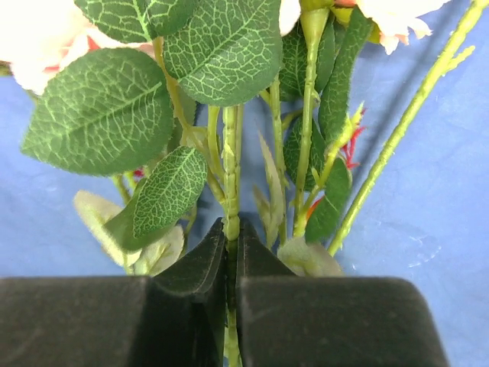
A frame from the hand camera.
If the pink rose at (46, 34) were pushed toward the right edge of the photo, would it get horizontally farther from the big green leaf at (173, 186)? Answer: no
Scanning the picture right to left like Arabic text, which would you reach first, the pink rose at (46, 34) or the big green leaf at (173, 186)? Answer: the big green leaf
